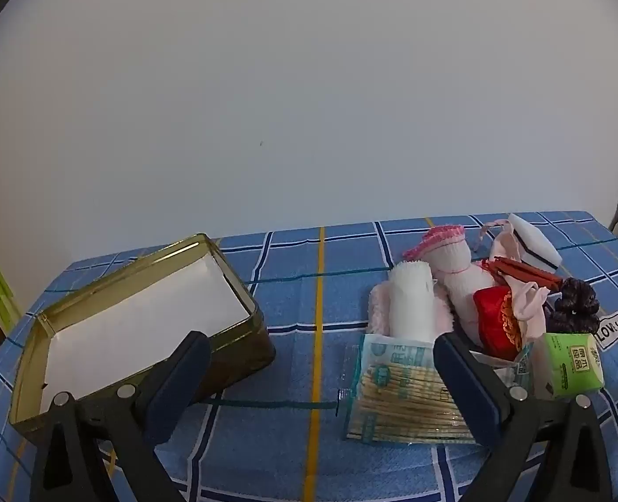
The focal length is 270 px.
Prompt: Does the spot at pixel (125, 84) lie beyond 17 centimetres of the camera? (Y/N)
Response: Y

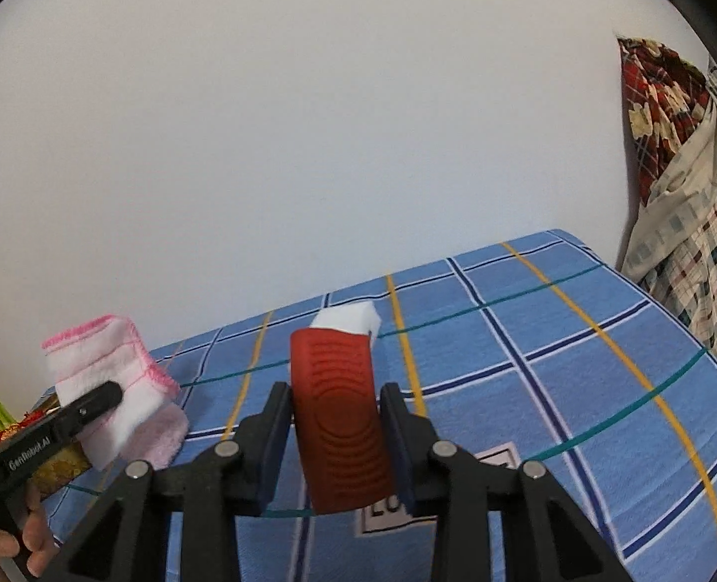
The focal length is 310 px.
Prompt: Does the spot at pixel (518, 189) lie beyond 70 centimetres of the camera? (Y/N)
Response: N

